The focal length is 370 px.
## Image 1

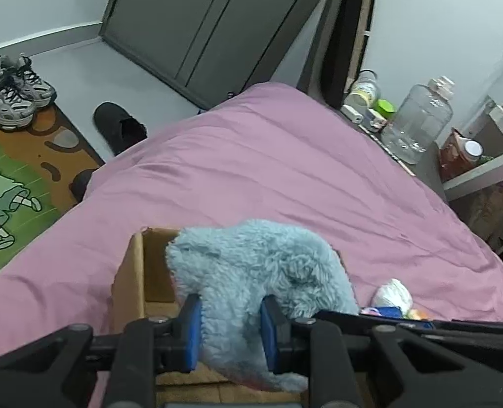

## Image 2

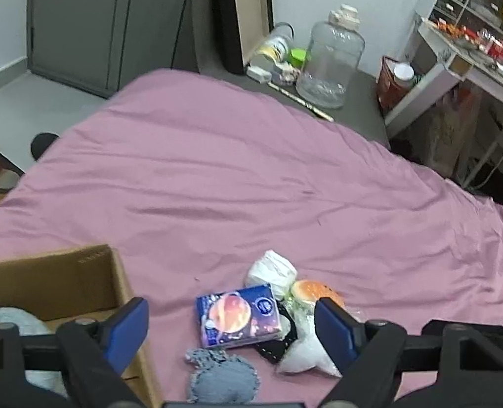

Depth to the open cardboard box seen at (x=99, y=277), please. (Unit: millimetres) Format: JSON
{"answer_mm": 265}

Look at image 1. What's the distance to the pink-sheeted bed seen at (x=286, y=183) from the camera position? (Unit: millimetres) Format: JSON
{"answer_mm": 469}

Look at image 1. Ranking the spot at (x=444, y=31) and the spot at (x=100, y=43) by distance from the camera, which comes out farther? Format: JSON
{"answer": "spot at (x=100, y=43)"}

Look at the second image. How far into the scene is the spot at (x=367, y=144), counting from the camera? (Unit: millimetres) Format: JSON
{"answer_mm": 621}

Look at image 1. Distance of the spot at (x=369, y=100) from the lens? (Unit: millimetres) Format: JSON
{"answer_mm": 896}

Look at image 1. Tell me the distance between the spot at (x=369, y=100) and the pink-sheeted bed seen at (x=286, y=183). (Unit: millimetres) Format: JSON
{"answer_mm": 557}

